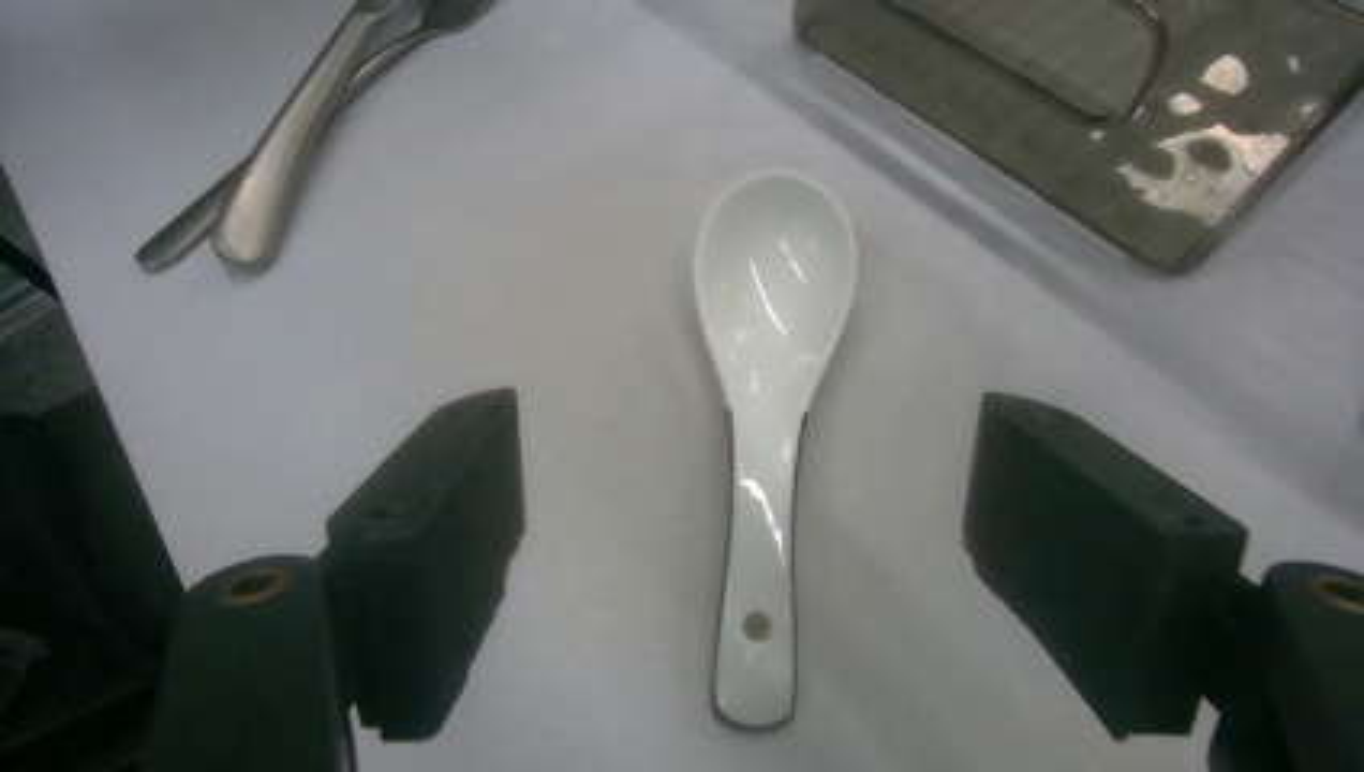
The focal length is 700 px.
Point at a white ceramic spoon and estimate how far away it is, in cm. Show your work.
Location: (773, 400)
Opposite edges: (775, 172), (775, 725)
Span in the image = 725 - 172 = 553 px
Real span ≈ 13.4 cm
Distance from the camera = focal length · real span / span in the image = 700 · 13.4 / 553 = 17.0 cm
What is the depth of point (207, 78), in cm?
26.5
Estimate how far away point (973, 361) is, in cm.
18.2
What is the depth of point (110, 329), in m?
0.213
